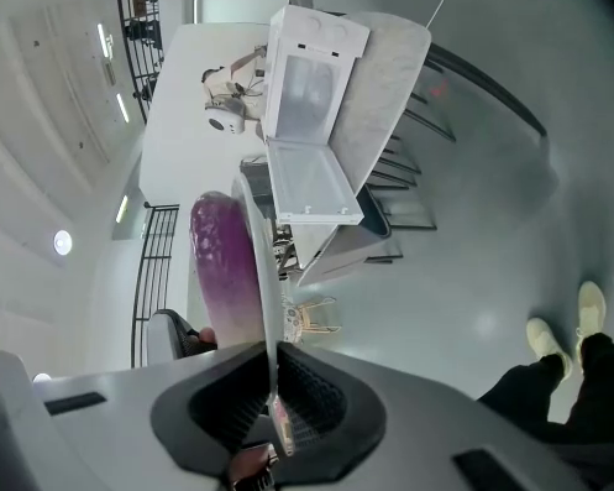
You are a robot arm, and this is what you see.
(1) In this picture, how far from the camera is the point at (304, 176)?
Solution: 0.55 metres.
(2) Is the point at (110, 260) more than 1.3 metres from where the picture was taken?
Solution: Yep.
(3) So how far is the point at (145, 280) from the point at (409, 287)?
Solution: 4.78 metres.
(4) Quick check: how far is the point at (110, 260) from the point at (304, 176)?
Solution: 5.33 metres.
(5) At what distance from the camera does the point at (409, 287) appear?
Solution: 1.21 metres.
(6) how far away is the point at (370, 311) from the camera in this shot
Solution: 1.60 metres.
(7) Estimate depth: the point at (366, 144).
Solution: 0.51 metres.
